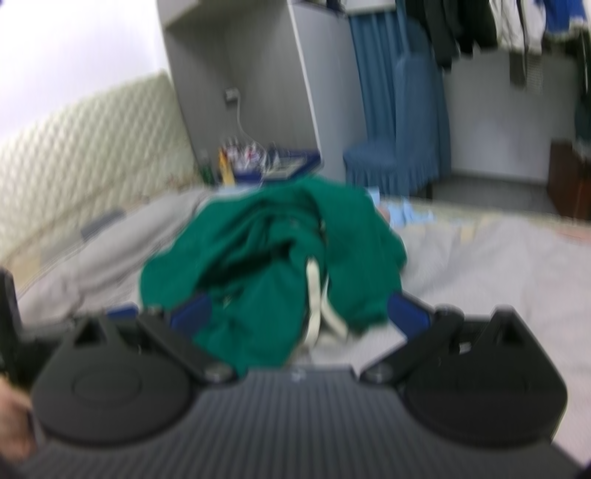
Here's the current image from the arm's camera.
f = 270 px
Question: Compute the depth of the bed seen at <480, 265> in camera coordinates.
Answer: The bed seen at <480, 265> has a depth from the camera of 33.0 cm.

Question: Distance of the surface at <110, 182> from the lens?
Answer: Along the camera's viewing axis, the surface at <110, 182> is 84.9 cm out.

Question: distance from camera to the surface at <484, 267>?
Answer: In this image, the depth of the surface at <484, 267> is roughly 32.4 cm.

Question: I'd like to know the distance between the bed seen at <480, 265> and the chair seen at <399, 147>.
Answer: The real-world distance between the bed seen at <480, 265> and the chair seen at <399, 147> is approximately 104.3 cm.

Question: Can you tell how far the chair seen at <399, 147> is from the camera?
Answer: The camera sees the chair seen at <399, 147> at a depth of 123.8 cm.

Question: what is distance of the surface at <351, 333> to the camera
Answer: The surface at <351, 333> appears at a camera distance of 32.0 cm.

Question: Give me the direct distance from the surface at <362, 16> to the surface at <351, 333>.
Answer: The surface at <362, 16> and the surface at <351, 333> sit about 201.5 cm from each other.

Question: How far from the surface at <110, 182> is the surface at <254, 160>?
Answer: From the surface at <254, 160> to the surface at <110, 182> it is 75.6 cm.

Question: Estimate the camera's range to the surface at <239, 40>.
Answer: The surface at <239, 40> appears at a camera distance of 116.0 cm.

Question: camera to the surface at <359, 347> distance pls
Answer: Looking through the camera, the surface at <359, 347> is about 28.0 cm away.

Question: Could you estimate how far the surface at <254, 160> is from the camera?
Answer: The surface at <254, 160> is at a depth of 140.5 cm.

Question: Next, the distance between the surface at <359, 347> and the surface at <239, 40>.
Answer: distance from the surface at <359, 347> to the surface at <239, 40> is roughly 148.0 cm

